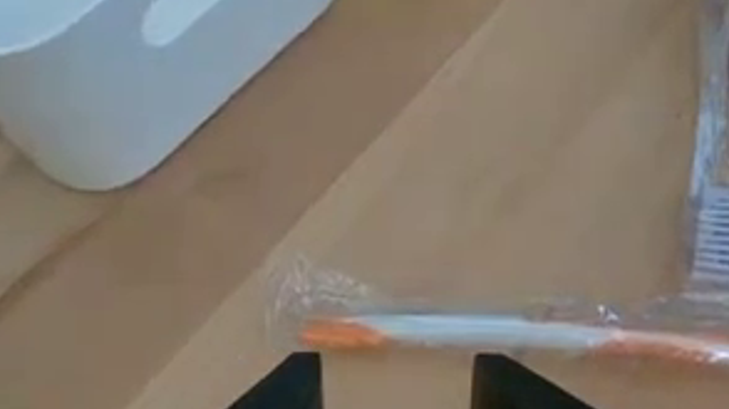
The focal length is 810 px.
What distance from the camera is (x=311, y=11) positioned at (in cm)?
26.5

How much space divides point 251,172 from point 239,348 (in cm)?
5.6

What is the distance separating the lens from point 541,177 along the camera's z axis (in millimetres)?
247

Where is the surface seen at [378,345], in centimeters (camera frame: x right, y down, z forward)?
(0.3, 3.9, 22.1)

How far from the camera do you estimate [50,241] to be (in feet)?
0.771

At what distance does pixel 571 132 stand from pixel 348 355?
0.100 meters

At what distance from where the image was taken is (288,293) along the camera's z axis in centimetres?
22.9

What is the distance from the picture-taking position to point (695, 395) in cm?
21.7

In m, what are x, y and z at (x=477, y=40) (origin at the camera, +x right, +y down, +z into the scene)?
(0.036, -0.054, 0.270)

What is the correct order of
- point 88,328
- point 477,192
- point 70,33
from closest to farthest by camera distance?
point 70,33 < point 88,328 < point 477,192

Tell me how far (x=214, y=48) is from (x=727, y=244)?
0.155 m

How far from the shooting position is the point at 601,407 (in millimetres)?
215

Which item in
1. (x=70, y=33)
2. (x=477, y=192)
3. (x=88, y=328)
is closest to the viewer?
(x=70, y=33)

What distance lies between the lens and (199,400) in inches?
8.44

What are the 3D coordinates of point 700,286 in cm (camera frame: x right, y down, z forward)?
(9.3, 2.3, 22.8)

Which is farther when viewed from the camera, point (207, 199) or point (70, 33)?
point (207, 199)

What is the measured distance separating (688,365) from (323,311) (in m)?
0.100

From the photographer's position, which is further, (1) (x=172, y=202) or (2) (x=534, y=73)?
(2) (x=534, y=73)

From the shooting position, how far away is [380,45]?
26.9 cm

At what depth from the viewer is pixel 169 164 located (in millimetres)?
247

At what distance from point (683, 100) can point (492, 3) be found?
69mm

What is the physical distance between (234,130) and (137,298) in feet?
0.203

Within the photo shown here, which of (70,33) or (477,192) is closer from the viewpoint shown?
(70,33)
